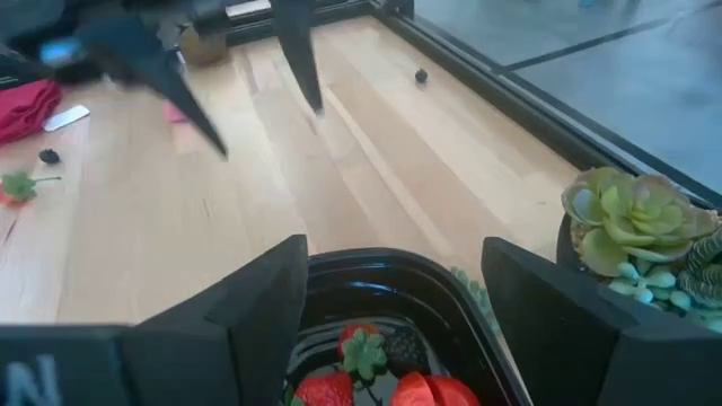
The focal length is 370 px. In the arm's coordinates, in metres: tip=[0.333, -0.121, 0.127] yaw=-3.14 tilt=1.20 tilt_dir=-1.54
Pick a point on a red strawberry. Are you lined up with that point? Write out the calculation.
Red strawberry: at (314, 388)
Spot straight below the gripper: (397, 396)
Offset right in the picture ~ -0.043 m
Offset up in the picture ~ 0.009 m
Picture right, in the arm's axes = (cos(yaw), sin(yaw)) = (cos(-3.14), sin(-3.14)) = (-1.000, -0.002)
Picture up, in the arm's axes = (-sin(yaw), cos(yaw)) = (0.002, -1.000)
Move = offset right * picture right + offset up * picture up = -0.043 * (-1.000, -0.002) + 0.009 * (0.002, -1.000) = (0.043, -0.009) m
Target = tip + move = (0.333, -0.121) + (0.043, -0.009) = (0.376, -0.130) m
Distance to move = sqrt(0.043**2 + (-0.009)**2) = 0.044 m
Lined up (within 0.02 m)? 0.044 >= 0.02, so no
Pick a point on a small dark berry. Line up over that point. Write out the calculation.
Small dark berry: at (422, 74)
Spot straight below the gripper: (397, 396)
Offset right in the picture ~ 0.057 m
Offset up in the picture ~ 0.369 m
Picture right, in the arm's axes = (cos(yaw), sin(yaw)) = (cos(-3.14), sin(-3.14)) = (-1.000, -0.002)
Picture up, in the arm's axes = (-sin(yaw), cos(yaw)) = (0.002, -1.000)
Move = offset right * picture right + offset up * picture up = 0.057 * (-1.000, -0.002) + 0.369 * (0.002, -1.000) = (-0.056, -0.369) m
Target = tip + move = (0.333, -0.121) + (-0.056, -0.369) = (0.277, -0.490) m
Distance to move = sqrt((-0.056)**2 + (-0.369)**2) = 0.373 m
Already lined up (within 0.02 m)? 0.373 >= 0.02, so no
